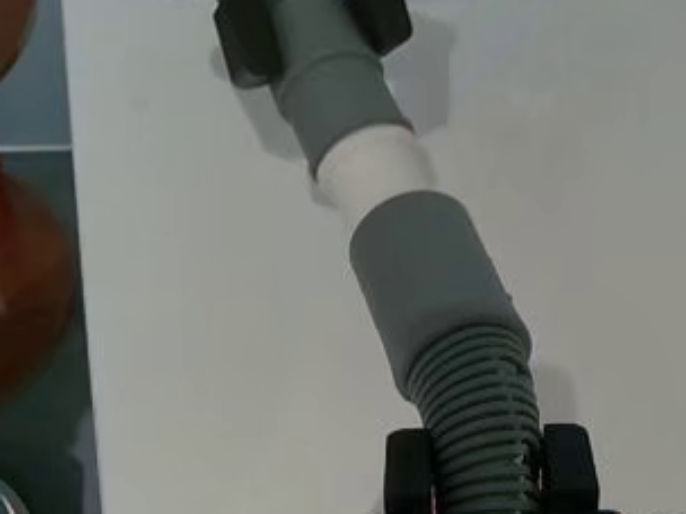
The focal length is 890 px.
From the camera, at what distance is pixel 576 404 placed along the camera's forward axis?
0.326 m

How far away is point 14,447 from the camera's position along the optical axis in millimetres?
1202

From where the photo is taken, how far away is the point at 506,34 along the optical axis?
17.02 inches

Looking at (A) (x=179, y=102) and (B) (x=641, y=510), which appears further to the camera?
(A) (x=179, y=102)

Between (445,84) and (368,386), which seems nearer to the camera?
(368,386)

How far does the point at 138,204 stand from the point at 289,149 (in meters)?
0.068

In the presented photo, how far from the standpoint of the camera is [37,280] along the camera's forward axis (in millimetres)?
1259

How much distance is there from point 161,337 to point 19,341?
3.058 ft

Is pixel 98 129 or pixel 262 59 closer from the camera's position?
pixel 262 59

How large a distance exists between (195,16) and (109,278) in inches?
5.76

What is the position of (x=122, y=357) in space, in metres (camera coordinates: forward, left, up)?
(0.350, 0.084, -0.039)

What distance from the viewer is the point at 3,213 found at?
1297mm

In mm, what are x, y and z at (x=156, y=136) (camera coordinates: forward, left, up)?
(409, 80, 51)

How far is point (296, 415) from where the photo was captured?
13.08 inches

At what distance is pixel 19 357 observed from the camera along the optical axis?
3.940ft

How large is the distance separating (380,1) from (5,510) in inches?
38.94

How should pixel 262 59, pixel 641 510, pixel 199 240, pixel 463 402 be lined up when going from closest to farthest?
pixel 463 402, pixel 262 59, pixel 641 510, pixel 199 240

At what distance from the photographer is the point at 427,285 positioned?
0.179m

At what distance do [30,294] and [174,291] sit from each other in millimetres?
948

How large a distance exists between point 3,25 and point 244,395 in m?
0.619

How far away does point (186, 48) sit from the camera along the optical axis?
1.433ft

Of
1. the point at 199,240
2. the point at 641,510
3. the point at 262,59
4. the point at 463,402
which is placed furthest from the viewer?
the point at 199,240

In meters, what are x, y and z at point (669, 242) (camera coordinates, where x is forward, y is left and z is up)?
(0.364, -0.137, 0.006)
